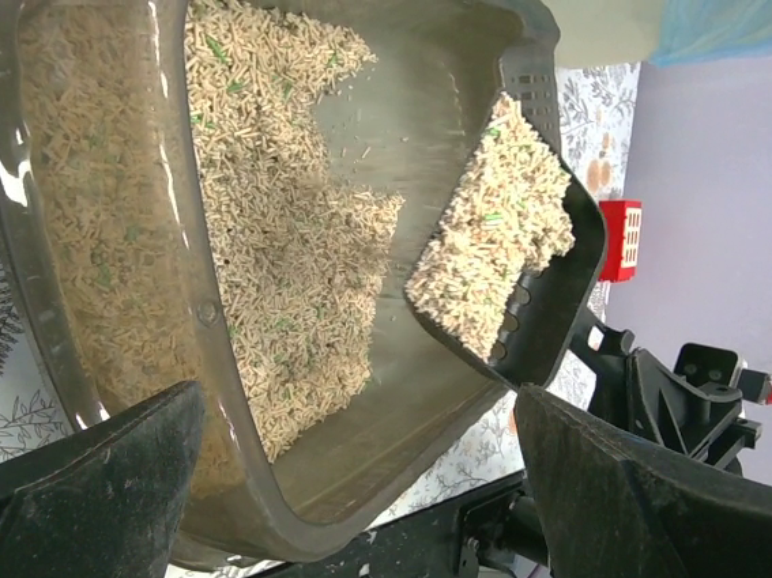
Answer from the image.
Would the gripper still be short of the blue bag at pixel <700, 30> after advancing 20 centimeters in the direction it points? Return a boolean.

true

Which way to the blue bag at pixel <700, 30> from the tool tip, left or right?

My answer: right.

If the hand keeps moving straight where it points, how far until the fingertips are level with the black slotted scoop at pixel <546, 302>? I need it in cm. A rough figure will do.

Something like 10 centimeters.

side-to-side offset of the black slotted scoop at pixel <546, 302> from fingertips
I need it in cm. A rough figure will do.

For the black slotted scoop at pixel <546, 302>: 9 centimeters right.

